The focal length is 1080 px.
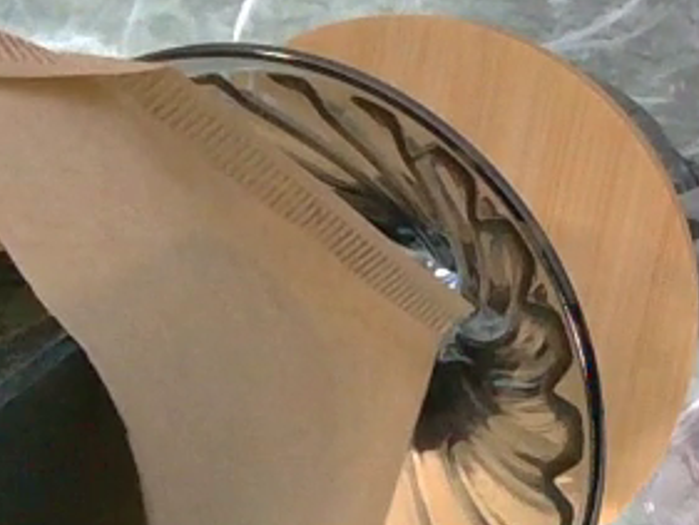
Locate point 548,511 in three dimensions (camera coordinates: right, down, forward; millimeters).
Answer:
(29, 36, 157)

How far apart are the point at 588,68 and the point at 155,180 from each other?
7.82 inches

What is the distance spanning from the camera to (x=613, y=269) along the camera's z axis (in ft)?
0.683

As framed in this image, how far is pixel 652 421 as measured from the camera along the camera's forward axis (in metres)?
0.211

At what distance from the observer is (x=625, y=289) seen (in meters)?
0.208

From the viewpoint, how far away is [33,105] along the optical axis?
0.436 feet

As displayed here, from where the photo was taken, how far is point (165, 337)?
12.4cm

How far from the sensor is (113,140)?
13.6 centimetres

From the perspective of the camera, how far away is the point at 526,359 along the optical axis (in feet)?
0.521

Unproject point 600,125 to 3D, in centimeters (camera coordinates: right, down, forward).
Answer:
(4.9, -2.6, 20.3)

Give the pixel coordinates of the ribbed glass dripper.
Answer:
(506, 369)

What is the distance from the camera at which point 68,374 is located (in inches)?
4.33

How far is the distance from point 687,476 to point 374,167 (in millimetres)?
199

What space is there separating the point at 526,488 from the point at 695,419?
0.562 ft
